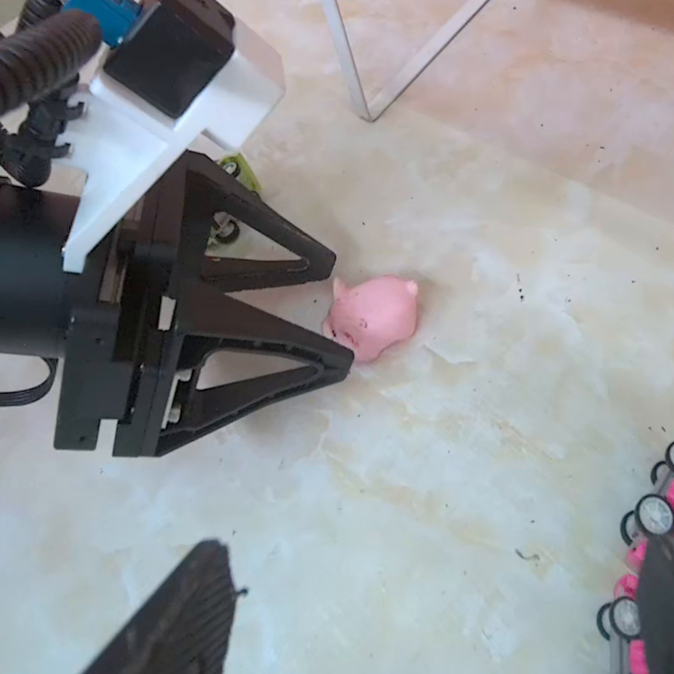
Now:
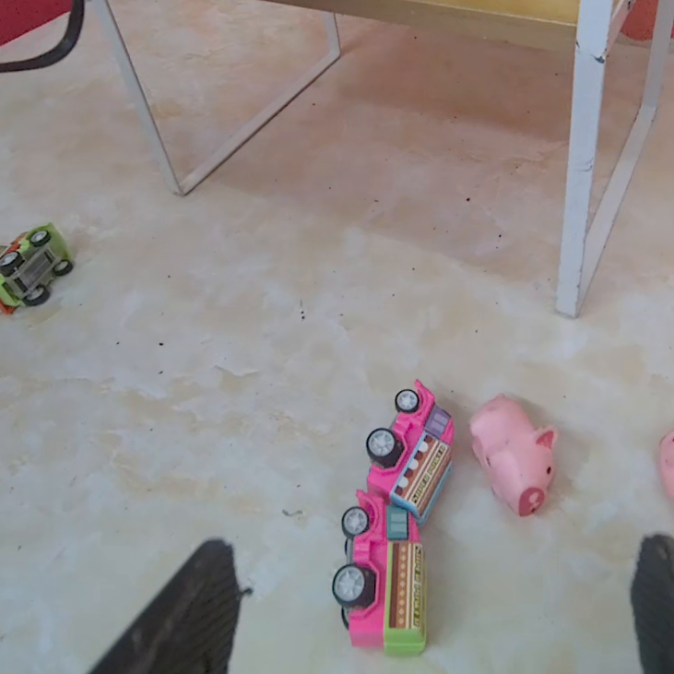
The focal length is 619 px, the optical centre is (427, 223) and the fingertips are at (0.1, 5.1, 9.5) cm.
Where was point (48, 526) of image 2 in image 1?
[260, 514]
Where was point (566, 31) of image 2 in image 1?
out of view
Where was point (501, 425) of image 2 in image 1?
out of view
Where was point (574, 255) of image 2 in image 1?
out of view
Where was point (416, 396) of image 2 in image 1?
out of view
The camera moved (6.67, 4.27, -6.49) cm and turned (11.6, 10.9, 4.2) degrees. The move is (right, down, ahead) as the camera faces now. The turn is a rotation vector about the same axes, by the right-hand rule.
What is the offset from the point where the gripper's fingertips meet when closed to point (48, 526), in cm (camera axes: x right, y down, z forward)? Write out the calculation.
In image 1: (260, 514)
Lens distortion: small
Corrected for the turn = (260, 514) rotated by (-11.6, -10.9, -4.2) degrees = (123, 737)
Parallax in y = 737 - 526 = 211 px
Pixels from centre = 737 - 223 = 514 px
Depth = (focal length · move down - pixels from centre · move ahead) / parallax = (619 · 4.27 - 514 · (-6.49)) / 211 = (2643.13 - (-3335.86)) / 211 = 5978.99 / 211 = 28.3 cm
Right of the camera ≈ -17.4 cm
Down from the camera ≈ 13.0 cm
From the fingertips = (right, down, depth) - fingertips = (-17.4, 13.0, 28.3) - (0.1, 5.1, 9.5) = (-17.5, 7.9, 18.8) cm
Would closing now pinch that exact spot? no
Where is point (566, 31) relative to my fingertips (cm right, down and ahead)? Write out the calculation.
In image 1: out of view, so can't triangulate
Depth ≈ 24.4 cm
Right of the camera ≈ 5.5 cm
Down from the camera ≈ -7.0 cm
From the fingertips = (right, down, depth) - fingertips = (5.5, -7.0, 24.4) - (0.1, 5.1, 9.5) = (5.4, -12.1, 14.9) cm
Would closing now pinch that exact spot? no
